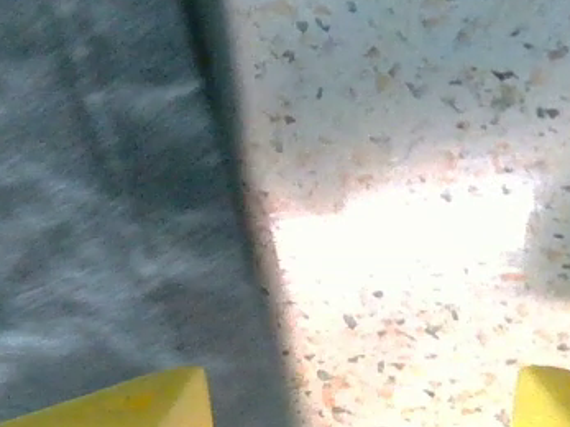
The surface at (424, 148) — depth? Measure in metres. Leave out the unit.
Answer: 0.095
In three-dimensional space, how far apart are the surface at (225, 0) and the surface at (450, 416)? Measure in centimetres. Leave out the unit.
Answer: 8.5
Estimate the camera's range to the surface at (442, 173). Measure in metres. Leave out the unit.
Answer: 0.096
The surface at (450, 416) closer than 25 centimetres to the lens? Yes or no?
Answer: Yes
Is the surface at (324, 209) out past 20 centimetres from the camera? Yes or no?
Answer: No
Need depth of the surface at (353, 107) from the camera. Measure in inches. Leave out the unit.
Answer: 3.8
